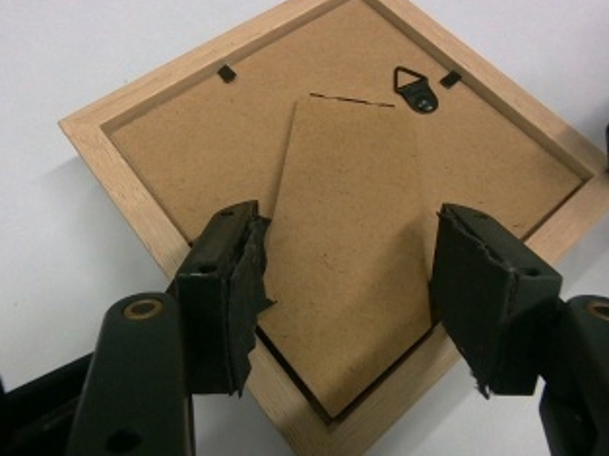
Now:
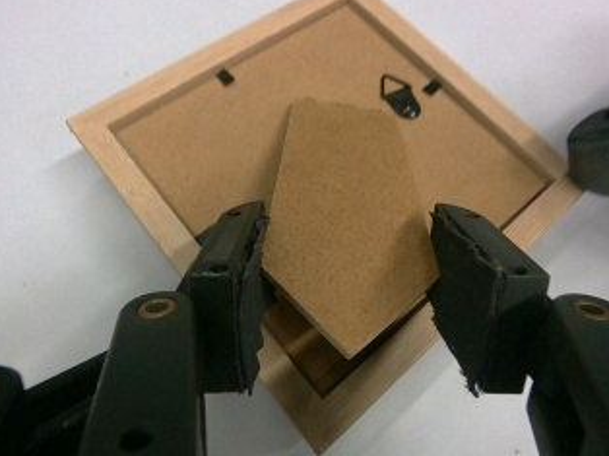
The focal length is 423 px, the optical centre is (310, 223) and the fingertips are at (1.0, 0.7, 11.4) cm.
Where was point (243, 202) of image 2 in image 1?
[236, 202]
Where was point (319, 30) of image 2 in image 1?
[327, 22]
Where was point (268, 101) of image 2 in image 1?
[272, 98]
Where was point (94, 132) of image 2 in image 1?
[86, 134]
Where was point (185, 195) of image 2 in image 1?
[180, 197]
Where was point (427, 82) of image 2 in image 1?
[445, 73]
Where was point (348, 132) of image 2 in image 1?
[356, 129]
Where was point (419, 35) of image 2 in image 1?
[435, 25]
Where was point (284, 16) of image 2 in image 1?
[289, 9]
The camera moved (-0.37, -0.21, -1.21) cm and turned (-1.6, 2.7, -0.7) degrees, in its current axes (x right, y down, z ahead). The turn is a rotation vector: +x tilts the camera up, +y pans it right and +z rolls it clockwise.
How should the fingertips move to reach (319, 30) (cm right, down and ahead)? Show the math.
Match in image 1: (327, 22)
Lens distortion: small
Corrected for the turn = (327, 22) rotated by (1.6, -2.7, 0.7) degrees = (310, 8)
Disparity in y = 8 - 30 = -22 px
Pixels from centre = 8 - 223 = -215 px
Depth = (focal length * move down - pixels from centre * move ahead) / disparity = (423 * (-0.21) - (-215) * (-1.21)) / (-22) = (-88.83 - 260.15) / (-22) = -348.98 / (-22) = 15.9 cm
Right of the camera = (x - centre x) * depth / focal length = (319 - 310) * 15.9 / 423 = 0.3 cm
Down from the camera = (y - centre y) * depth / focal length = (30 - 223) * 15.9 / 423 = -7.3 cm
Offset = (right, down, depth) - fingertips = (0.3, -7.3, 15.9) - (1.0, 0.7, 11.4) = (-0.7, -8.0, 4.5) cm
Would closing now pinch that exact spot? no
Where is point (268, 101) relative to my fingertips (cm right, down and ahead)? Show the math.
Match in image 1: (272, 98)
Lens distortion: small
Corrected for the turn = (272, 98) rotated by (1.6, -2.7, 0.7) degrees = (253, 84)
Disparity in y = 84 - 101 = -17 px
Pixels from centre = 84 - 223 = -139 px
Depth = (focal length * move down - pixels from centre * move ahead) / disparity = (423 * (-0.21) - (-139) * (-1.21)) / (-17) = (-88.83 - 168.19) / (-17) = -257.02 / (-17) = 15.1 cm
Right of the camera = (x - centre x) * depth / focal length = (268 - 310) * 15.1 / 423 = -1.5 cm
Down from the camera = (y - centre y) * depth / focal length = (101 - 223) * 15.1 / 423 = -4.4 cm
Offset = (right, down, depth) - fingertips = (-1.5, -4.4, 15.1) - (1.0, 0.7, 11.4) = (-2.5, -5.1, 3.7) cm
Would closing now pinch that exact spot? no
